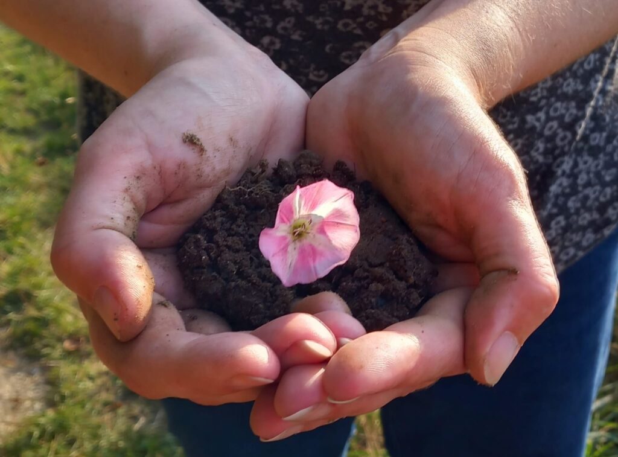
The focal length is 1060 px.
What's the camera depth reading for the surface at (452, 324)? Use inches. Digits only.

13.2

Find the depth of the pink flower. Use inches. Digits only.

14.8

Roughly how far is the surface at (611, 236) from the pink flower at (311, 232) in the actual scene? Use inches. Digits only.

5.0

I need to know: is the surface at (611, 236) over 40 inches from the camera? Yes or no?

No

